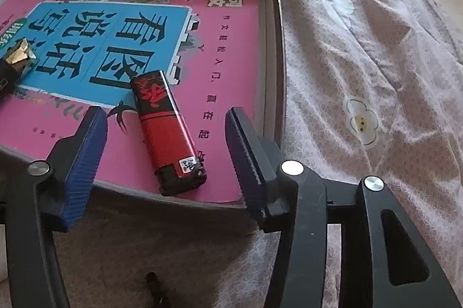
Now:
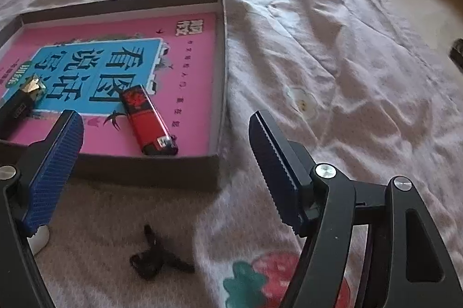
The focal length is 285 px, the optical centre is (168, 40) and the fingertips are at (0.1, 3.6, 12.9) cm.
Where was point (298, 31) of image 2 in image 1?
[353, 22]
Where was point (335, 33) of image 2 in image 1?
[400, 35]
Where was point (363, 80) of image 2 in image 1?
[432, 103]
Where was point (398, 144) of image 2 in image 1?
[457, 190]
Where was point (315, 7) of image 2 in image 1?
out of view
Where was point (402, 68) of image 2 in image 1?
out of view
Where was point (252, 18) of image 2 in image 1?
out of view
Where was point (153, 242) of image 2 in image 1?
[159, 300]
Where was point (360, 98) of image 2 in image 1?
[427, 126]
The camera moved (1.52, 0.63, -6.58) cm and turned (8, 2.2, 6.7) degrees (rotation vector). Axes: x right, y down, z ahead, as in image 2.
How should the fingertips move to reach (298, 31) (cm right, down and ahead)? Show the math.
Same point in image 1: (353, 22)
Lens distortion: too large to triangulate
Depth ≈ 29.3 cm
Right of the camera ≈ 14.4 cm
Down from the camera ≈ -1.0 cm
From the fingertips = (right, down, depth) - fingertips = (14.4, -1.0, 29.3) - (0.1, 3.6, 12.9) = (14.3, -4.6, 16.4) cm
Between the fingers? no
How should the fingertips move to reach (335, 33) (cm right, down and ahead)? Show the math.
Same point in image 1: (400, 35)
Lens distortion: too large to triangulate
Depth ≈ 24.8 cm
Right of the camera ≈ 16.6 cm
Down from the camera ≈ -0.7 cm
From the fingertips = (right, down, depth) - fingertips = (16.6, -0.7, 24.8) - (0.1, 3.6, 12.9) = (16.5, -4.3, 11.9) cm
Between the fingers? no
